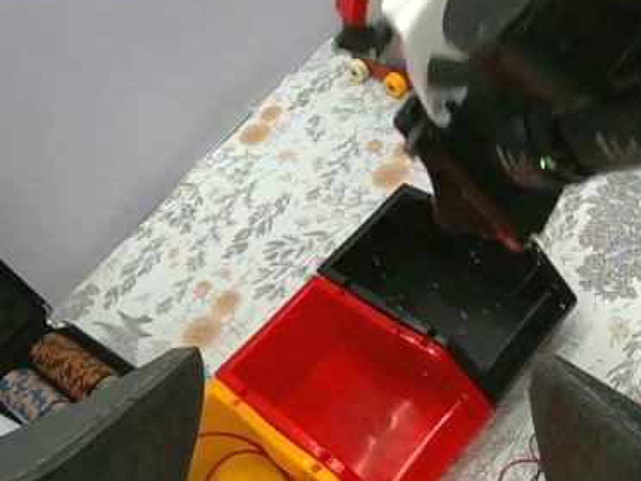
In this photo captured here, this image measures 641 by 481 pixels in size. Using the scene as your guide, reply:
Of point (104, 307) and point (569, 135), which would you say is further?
point (104, 307)

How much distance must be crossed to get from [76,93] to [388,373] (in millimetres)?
430

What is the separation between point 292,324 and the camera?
1.860 ft

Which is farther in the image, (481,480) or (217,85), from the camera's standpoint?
(217,85)

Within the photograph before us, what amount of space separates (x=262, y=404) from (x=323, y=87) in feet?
1.637

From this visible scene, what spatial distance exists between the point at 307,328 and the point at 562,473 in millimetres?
467

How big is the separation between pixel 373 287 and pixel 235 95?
37.4cm

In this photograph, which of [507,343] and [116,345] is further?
[116,345]

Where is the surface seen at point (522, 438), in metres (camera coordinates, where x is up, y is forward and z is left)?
(-0.155, 0.511, -0.159)

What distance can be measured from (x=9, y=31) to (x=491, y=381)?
0.534 metres

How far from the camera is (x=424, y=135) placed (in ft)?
1.102

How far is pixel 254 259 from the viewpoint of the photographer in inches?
28.26

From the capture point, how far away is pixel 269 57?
912 millimetres

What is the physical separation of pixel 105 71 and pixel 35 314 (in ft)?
0.860

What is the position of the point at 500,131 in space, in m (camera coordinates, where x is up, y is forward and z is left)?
(0.052, 0.322, -0.086)

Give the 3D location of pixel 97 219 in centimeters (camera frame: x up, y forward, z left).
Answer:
(2.2, 78.2, 24.9)

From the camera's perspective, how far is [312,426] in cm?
56.8

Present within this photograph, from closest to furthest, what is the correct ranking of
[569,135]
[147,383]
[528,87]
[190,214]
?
[147,383] < [528,87] < [569,135] < [190,214]

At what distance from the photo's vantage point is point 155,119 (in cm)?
80.4

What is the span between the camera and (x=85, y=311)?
739mm

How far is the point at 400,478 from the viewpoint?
1.549ft

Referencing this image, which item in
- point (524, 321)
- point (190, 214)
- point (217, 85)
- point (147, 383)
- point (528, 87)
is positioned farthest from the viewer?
point (217, 85)

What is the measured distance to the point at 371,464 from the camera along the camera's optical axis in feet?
1.739
